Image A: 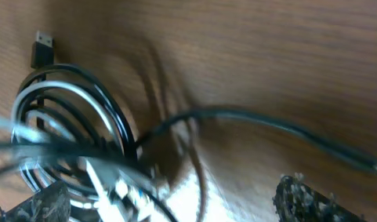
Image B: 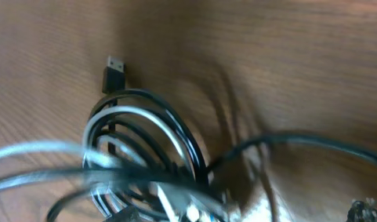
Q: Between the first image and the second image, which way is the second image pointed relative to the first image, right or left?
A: left
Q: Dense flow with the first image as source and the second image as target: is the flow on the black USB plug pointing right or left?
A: right
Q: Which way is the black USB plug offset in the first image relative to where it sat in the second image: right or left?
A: left
